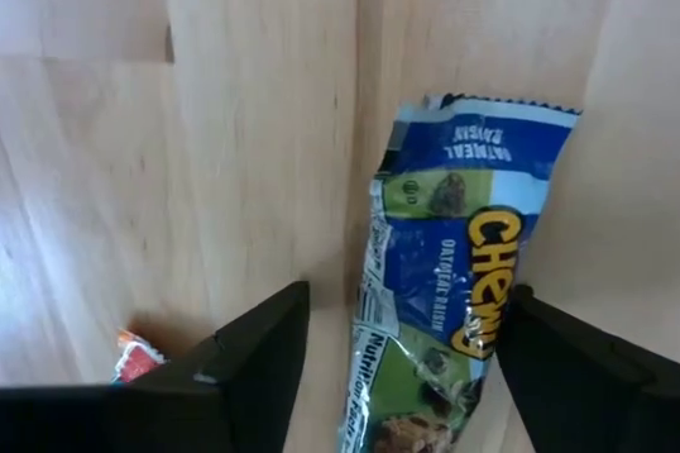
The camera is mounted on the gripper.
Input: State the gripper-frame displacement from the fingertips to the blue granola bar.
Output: 0.8 cm to the right, then 2.0 cm up, then 2.3 cm back
